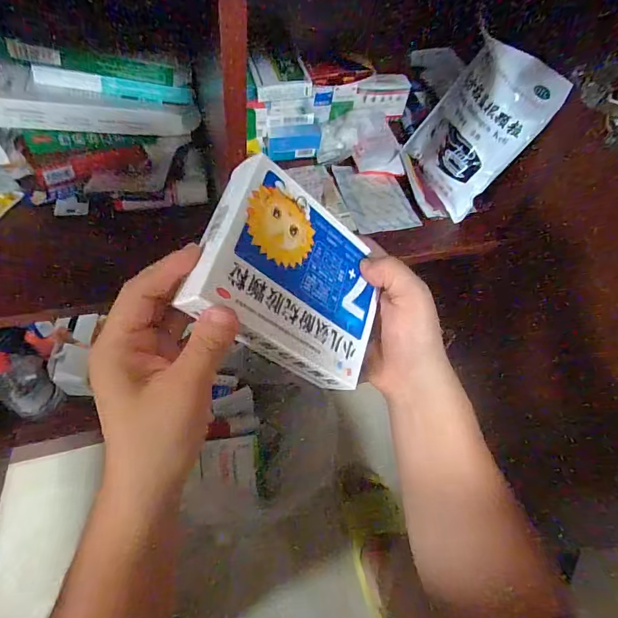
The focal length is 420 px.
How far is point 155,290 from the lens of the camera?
223 mm

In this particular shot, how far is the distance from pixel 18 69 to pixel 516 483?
902mm

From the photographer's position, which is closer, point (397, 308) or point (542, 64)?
point (397, 308)

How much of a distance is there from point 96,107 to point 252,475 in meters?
0.572

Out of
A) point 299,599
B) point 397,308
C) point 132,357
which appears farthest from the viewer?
point 299,599

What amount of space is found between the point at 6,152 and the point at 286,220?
0.535 meters

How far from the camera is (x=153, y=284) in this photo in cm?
22.1

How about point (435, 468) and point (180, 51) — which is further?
point (180, 51)

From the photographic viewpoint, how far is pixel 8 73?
472 millimetres

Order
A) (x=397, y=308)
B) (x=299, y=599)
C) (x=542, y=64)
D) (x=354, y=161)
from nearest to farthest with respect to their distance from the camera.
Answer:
(x=397, y=308)
(x=542, y=64)
(x=354, y=161)
(x=299, y=599)

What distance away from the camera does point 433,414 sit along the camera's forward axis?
293 millimetres

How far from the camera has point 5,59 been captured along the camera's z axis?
0.470m

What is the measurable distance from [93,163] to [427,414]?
1.651 feet

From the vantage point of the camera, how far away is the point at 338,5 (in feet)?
1.941

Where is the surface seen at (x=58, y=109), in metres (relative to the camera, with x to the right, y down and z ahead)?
(-0.289, -0.230, 0.484)

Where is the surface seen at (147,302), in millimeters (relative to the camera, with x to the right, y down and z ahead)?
(-85, -3, 221)

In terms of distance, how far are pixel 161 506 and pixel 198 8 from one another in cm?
56.5

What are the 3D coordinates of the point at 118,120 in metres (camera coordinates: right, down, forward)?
(-0.236, -0.233, 0.521)

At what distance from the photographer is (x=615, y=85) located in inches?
17.40

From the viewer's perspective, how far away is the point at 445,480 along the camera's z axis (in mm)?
295

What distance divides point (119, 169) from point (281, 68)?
264 millimetres

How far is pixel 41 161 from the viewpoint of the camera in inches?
20.75

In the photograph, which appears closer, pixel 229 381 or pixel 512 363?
pixel 512 363
